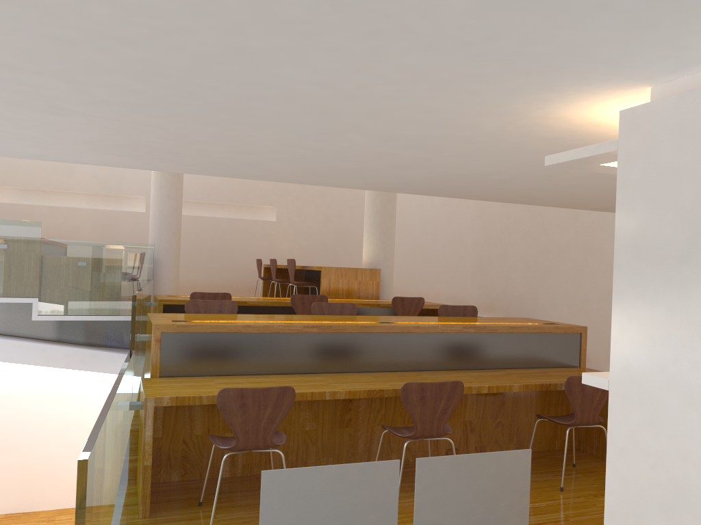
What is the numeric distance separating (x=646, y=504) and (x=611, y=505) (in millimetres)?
61

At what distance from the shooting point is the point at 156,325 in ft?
11.6

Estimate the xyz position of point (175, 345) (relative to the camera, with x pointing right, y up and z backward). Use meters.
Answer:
(-1.03, -0.49, -3.59)

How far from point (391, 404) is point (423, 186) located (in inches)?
97.5

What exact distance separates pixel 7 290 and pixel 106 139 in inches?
215

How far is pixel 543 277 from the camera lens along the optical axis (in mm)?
7336

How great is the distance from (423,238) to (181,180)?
409 centimetres

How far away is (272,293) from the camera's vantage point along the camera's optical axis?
10215 mm

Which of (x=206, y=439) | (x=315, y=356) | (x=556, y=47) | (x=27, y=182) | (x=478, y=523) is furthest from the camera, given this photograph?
(x=27, y=182)

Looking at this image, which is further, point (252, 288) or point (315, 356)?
point (252, 288)

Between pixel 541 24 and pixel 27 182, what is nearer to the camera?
pixel 541 24

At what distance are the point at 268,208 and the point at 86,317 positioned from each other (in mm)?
5071

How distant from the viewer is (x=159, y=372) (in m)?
3.55

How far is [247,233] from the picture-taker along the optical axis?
34.7 feet

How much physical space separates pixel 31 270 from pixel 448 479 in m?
5.35

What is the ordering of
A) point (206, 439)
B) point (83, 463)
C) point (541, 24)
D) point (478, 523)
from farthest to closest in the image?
point (206, 439)
point (478, 523)
point (83, 463)
point (541, 24)

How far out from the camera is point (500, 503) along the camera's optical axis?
2123 mm

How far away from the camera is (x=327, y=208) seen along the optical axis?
11097 mm

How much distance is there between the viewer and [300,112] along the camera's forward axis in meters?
1.02

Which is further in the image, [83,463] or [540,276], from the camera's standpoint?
[540,276]

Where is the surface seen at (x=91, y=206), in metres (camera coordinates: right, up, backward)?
(-4.22, 0.92, -9.89)

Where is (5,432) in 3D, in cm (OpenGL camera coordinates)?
(-528, -260, -928)

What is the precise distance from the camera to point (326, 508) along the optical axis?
6.22 feet
